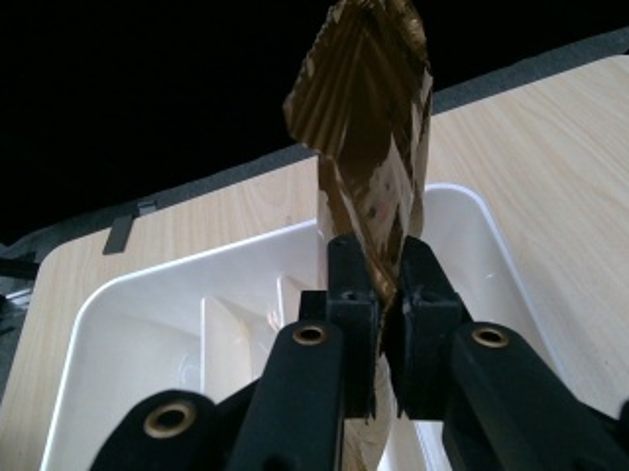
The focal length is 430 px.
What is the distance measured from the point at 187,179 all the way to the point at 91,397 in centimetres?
102.9

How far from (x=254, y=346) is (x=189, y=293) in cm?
6.3

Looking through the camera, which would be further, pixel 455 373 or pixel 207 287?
pixel 207 287

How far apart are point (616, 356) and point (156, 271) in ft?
0.896

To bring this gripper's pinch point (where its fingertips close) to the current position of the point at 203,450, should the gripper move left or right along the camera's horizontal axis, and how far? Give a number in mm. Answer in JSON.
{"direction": "left", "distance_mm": 27}

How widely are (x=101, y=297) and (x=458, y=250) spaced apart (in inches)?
8.55

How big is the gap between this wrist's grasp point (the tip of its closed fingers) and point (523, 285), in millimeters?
112

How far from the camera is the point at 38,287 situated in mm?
417

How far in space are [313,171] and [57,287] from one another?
264 millimetres

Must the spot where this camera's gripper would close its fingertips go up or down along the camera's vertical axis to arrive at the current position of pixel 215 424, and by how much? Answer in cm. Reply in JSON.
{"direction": "down", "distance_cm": 1.9}

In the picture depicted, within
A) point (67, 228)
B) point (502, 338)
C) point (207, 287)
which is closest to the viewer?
point (502, 338)

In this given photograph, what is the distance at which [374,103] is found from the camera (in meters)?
0.083

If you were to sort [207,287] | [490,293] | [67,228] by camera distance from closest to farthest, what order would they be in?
[490,293]
[207,287]
[67,228]

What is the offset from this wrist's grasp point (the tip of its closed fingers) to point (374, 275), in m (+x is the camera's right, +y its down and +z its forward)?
(-0.001, 0.002, -0.024)

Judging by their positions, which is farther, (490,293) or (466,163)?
(466,163)

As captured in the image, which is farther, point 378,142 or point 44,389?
point 44,389

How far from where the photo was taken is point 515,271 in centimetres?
19.2

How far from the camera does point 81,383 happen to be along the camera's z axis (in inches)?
9.20

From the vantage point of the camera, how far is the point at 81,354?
23.9 cm

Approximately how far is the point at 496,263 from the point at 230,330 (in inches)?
6.76

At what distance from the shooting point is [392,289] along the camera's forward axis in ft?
0.284

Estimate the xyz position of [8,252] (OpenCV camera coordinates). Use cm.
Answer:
(-92.8, 5.1, 132.9)

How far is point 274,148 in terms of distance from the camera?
1139mm

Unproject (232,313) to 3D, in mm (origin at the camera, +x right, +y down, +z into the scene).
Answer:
(-55, 53, 294)

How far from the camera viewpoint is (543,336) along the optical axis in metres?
0.173

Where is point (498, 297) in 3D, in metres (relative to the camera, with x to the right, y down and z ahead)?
(0.100, 0.034, 0.229)

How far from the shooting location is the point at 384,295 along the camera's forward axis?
0.086 meters
